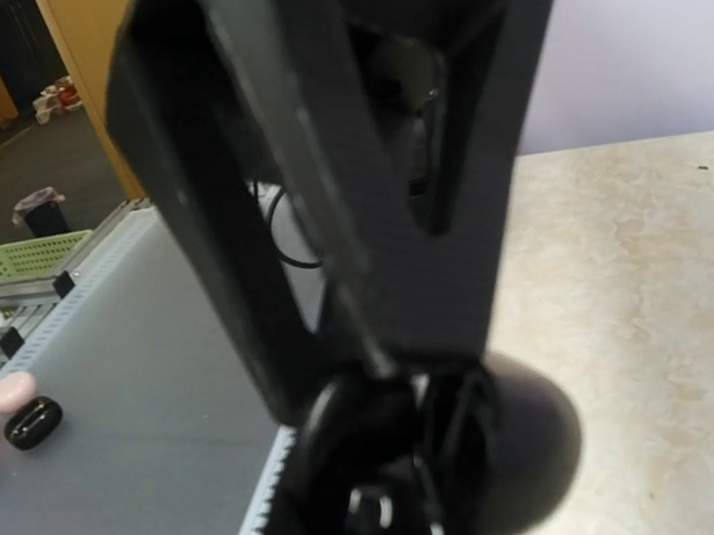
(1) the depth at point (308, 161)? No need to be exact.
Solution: 7 cm
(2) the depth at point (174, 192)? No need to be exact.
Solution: 10 cm
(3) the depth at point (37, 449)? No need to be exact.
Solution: 46 cm
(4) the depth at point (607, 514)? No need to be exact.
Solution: 29 cm
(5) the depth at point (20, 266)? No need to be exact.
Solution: 114 cm
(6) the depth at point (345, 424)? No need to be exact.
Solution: 8 cm
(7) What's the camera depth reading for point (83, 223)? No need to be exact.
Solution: 305 cm
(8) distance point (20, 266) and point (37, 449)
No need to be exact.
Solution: 81 cm
